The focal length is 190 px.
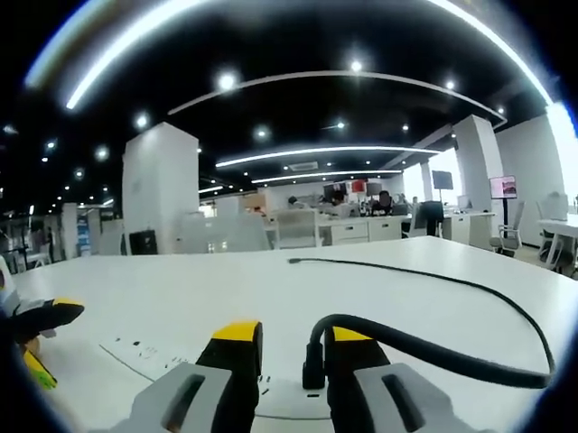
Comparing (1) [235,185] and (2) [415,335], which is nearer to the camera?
(2) [415,335]

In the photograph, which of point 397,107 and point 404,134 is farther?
point 404,134

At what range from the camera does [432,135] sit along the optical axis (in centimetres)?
358.3

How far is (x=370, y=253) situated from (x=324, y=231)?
1.631m

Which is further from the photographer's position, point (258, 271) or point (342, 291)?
point (258, 271)

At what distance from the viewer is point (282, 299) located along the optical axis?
0.291 m

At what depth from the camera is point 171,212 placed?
235.3cm

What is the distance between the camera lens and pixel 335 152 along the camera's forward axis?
4560 millimetres

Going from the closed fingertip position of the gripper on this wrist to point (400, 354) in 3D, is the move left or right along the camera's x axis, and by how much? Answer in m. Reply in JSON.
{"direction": "right", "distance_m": 0.088}

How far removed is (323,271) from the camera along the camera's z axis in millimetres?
410

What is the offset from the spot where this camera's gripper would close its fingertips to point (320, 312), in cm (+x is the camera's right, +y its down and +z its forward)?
(2.7, 5.6, 10.8)

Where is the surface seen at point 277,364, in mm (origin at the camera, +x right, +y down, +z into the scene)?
(-12, 123, 141)

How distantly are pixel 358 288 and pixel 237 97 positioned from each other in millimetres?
3282

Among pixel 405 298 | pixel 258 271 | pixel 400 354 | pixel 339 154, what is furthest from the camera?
pixel 339 154

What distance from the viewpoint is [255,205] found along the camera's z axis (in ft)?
8.964

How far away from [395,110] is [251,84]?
2.752 metres

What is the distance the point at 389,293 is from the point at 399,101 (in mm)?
3744

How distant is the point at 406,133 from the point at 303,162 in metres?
2.880

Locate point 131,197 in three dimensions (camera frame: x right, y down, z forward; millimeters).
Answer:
(-2470, -488, 2153)

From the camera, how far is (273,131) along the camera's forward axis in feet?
12.659

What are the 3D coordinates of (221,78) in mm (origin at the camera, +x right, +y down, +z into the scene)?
(-974, -2093, 1923)

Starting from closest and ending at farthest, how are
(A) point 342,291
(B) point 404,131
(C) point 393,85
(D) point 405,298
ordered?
(D) point 405,298 → (A) point 342,291 → (C) point 393,85 → (B) point 404,131

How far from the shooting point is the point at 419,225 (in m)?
1.739

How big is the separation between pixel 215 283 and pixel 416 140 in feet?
18.835

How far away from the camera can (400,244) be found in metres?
0.576

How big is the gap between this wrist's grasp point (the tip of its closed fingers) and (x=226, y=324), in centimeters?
14.7

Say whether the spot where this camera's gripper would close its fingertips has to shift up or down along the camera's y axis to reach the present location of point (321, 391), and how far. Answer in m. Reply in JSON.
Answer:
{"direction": "down", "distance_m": 0.067}
